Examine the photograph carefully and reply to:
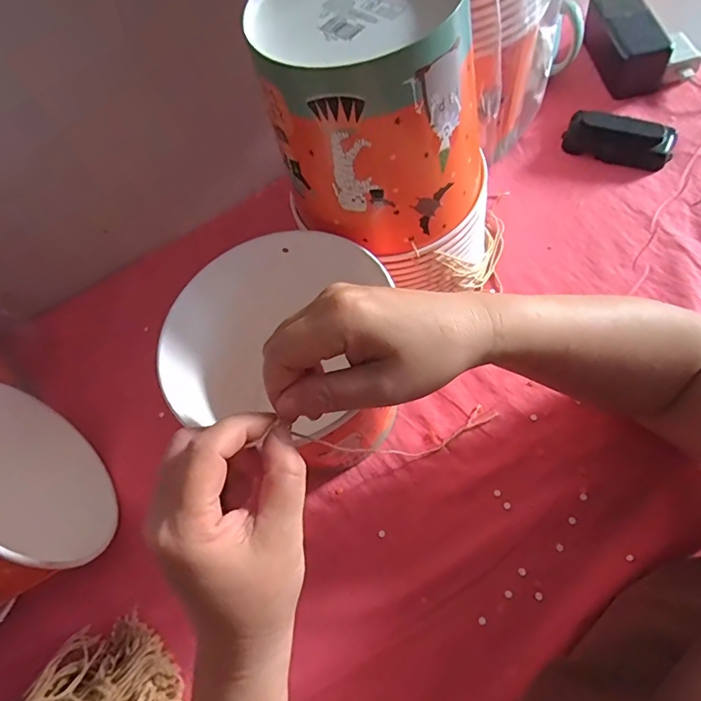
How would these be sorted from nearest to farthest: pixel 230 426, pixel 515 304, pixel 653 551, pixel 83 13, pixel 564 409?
pixel 230 426, pixel 515 304, pixel 653 551, pixel 564 409, pixel 83 13

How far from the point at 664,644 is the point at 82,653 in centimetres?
39.9

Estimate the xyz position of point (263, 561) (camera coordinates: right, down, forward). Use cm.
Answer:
(-3.9, 9.6, 20.6)

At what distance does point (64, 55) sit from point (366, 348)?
456 mm

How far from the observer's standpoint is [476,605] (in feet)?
1.054

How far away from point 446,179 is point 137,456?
37.5 centimetres

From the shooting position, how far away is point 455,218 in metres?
0.342

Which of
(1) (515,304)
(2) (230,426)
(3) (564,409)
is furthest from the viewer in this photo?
(3) (564,409)

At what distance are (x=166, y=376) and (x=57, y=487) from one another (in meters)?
0.204

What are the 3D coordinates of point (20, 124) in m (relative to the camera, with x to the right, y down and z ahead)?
(-0.307, -0.209, 0.462)

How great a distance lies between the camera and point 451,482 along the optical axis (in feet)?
1.195

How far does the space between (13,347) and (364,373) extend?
420 mm

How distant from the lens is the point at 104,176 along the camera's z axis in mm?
491

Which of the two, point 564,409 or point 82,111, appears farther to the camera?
point 82,111

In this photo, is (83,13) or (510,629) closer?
(510,629)

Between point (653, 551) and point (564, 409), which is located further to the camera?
point (564, 409)

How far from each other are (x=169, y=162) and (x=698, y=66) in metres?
0.597

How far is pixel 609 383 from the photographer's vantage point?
0.961 ft

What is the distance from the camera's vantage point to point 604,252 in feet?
1.433

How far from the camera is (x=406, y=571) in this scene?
1.118ft

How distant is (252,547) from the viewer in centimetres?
20.6

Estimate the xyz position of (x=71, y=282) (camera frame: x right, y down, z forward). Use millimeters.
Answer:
(-287, -69, 499)

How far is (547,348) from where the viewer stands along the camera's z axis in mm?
254
